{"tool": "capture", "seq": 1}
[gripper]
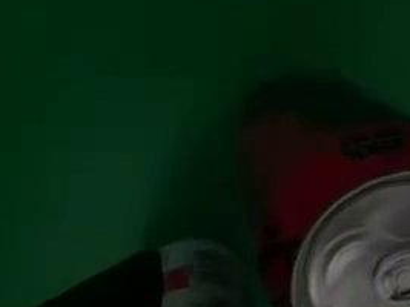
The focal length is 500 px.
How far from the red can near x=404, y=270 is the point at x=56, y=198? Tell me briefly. Somewhere around 173 millimeters.
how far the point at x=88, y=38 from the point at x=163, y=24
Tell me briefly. Best guess: 32 millimeters.
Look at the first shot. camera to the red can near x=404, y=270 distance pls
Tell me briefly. 112 millimeters.
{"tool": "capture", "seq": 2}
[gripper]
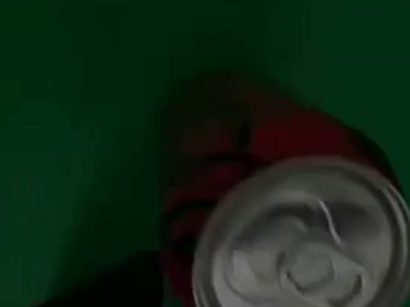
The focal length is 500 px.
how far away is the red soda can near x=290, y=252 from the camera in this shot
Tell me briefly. About 111 millimeters.
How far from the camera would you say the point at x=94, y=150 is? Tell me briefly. 230 millimeters, roughly.
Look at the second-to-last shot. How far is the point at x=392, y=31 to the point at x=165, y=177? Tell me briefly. About 124 millimeters, straight-line.
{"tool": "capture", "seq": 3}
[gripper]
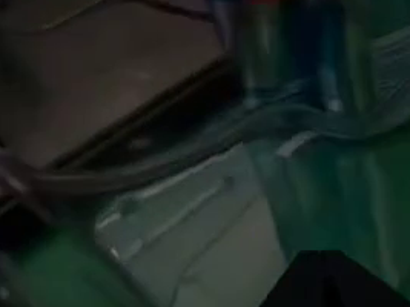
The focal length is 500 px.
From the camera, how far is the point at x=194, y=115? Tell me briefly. About 289 millimeters from the camera.
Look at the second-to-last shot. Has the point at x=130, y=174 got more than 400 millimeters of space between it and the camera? No.
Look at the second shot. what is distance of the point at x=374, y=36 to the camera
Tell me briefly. 231 millimeters, roughly.
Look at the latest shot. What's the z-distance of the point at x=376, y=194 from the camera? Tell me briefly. Depth: 202 millimeters.
